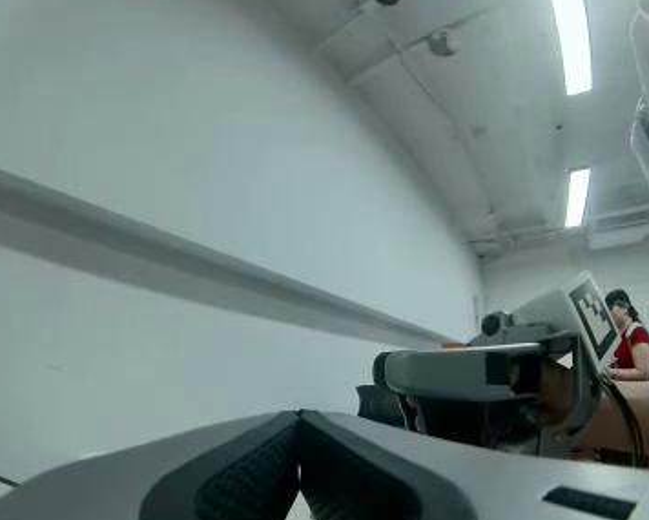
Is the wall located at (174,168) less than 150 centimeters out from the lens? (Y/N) Y
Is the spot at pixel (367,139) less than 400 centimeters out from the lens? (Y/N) Y
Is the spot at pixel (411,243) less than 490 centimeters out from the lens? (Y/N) Y
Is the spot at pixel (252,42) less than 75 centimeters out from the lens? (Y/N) N
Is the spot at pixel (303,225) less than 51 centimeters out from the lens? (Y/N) N
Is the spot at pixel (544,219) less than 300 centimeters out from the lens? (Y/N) N
